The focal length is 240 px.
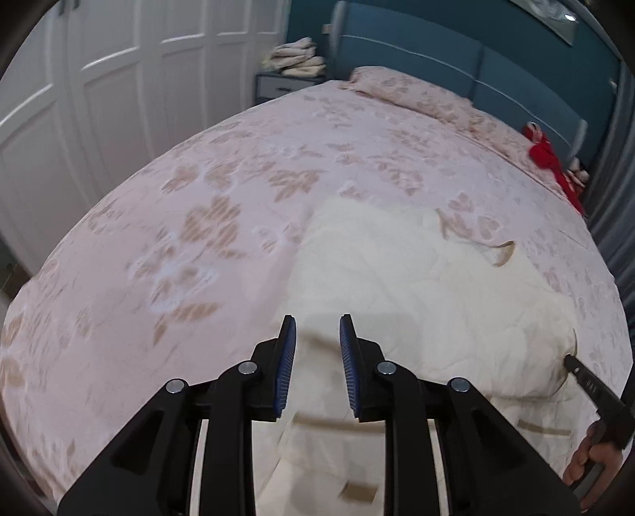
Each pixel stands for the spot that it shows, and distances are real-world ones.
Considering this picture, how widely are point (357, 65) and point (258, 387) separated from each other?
166.5cm

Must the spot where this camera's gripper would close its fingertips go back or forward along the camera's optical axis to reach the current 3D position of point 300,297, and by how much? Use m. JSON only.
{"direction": "forward", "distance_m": 0.085}

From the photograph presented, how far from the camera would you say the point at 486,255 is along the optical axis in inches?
14.28

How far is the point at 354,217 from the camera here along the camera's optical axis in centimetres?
28.4

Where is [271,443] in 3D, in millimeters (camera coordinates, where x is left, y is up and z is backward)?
(36, -144, -147)

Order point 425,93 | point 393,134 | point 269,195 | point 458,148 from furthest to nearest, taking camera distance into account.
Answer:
1. point 425,93
2. point 458,148
3. point 393,134
4. point 269,195

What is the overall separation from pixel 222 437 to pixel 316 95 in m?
1.09

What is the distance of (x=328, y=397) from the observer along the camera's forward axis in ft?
0.60

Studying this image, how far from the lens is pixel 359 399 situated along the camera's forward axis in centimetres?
6.4

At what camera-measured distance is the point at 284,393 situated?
7.3 cm

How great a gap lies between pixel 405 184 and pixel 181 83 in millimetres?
1152

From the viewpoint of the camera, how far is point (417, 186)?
0.47 m

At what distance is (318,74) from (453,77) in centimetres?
86.9

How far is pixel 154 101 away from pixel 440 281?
1231 mm

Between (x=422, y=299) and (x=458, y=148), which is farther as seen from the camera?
(x=458, y=148)

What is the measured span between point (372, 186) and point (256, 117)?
0.41 metres

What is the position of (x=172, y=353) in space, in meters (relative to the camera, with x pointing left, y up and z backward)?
(0.144, -0.095, -0.198)

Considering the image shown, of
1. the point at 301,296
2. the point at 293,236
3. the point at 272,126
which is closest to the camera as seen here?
the point at 301,296

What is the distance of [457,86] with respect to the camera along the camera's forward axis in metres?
1.04

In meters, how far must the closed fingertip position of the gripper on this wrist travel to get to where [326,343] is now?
0.08

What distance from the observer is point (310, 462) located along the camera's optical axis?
14.0 centimetres

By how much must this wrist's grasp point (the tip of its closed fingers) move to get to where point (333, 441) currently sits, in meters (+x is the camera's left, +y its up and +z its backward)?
(-0.013, -0.113, -0.025)

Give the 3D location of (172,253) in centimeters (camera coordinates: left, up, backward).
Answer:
(18.4, 0.6, -27.3)

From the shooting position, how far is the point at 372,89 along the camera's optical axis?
96.8 centimetres

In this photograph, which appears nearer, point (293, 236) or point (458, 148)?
point (293, 236)

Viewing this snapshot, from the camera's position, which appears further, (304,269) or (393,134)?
(393,134)

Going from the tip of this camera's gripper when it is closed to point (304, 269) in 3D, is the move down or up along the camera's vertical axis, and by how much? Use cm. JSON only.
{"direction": "up", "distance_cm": 2.3}
